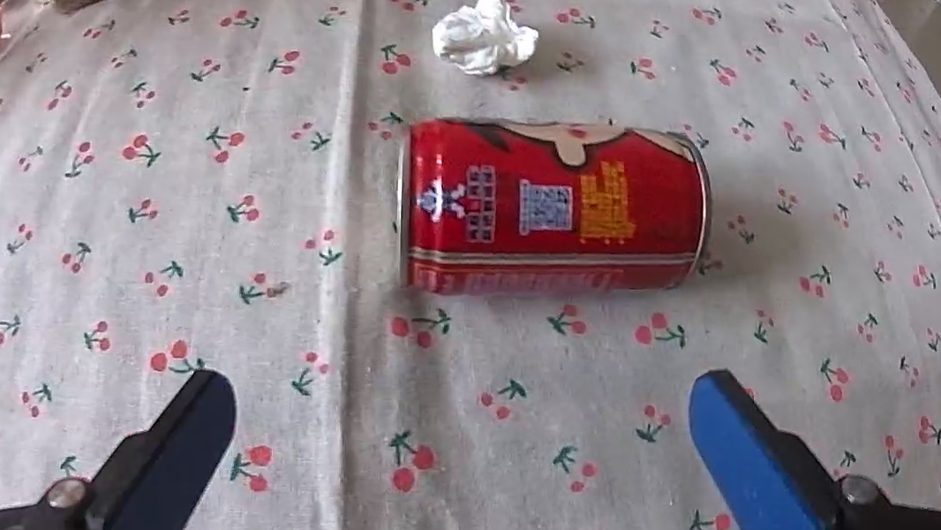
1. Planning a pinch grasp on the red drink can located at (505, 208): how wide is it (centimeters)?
5 centimeters
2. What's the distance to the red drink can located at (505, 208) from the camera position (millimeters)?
135 millimeters
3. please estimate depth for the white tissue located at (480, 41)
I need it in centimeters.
20 centimeters
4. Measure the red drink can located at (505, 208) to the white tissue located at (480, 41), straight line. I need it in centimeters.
10 centimeters
